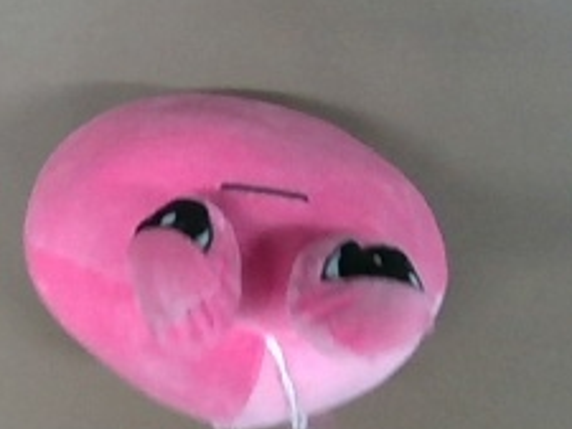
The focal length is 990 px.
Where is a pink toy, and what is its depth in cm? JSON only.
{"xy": [232, 257], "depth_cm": 35.9}
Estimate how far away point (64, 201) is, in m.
0.424
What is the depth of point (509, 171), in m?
0.523
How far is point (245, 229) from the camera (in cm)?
38.6
